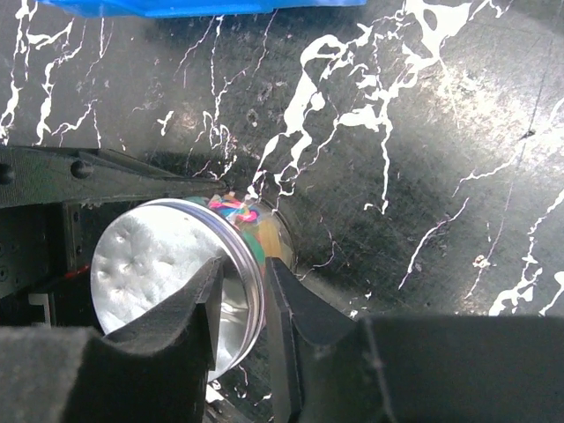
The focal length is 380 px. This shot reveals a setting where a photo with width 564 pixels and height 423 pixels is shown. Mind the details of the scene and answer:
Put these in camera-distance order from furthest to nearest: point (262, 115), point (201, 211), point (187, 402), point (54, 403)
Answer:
point (262, 115) → point (201, 211) → point (187, 402) → point (54, 403)

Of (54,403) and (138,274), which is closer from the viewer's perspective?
(54,403)

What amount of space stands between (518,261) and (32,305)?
8.94 inches

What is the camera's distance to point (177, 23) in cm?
21.2

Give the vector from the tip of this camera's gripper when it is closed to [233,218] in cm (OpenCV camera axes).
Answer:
(-0.7, -1.8, 2.5)

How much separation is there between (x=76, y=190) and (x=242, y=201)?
0.275ft

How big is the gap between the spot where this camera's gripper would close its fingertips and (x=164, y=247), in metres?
0.036

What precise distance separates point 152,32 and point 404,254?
187mm

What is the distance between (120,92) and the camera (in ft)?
0.760

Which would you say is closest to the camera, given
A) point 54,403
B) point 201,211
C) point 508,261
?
point 54,403

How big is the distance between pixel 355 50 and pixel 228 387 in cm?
20.9

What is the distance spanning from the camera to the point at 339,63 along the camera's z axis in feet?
0.620

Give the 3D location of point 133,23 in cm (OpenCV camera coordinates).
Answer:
(-8.9, -11.2, 22.1)

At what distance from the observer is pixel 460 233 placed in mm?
184

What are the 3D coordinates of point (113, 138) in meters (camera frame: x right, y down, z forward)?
(-0.110, -0.047, 0.239)

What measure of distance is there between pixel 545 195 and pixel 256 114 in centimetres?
13.8

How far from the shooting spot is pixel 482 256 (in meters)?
0.183

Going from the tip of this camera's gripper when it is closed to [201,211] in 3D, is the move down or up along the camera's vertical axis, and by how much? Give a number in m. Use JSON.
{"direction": "up", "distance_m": 0.020}

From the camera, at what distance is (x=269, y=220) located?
201 mm

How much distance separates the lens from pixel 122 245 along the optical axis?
0.164m

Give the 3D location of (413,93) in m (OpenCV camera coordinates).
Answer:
(0.060, -0.054, 0.181)

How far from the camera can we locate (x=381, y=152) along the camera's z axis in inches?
7.47

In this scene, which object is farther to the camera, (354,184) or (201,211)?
(354,184)

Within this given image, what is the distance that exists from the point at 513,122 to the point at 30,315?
0.238 m

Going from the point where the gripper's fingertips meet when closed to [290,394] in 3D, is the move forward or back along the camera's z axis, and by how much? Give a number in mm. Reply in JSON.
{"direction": "back", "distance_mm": 66}

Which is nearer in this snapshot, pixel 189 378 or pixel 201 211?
pixel 189 378

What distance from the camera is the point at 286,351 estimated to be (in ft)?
0.287
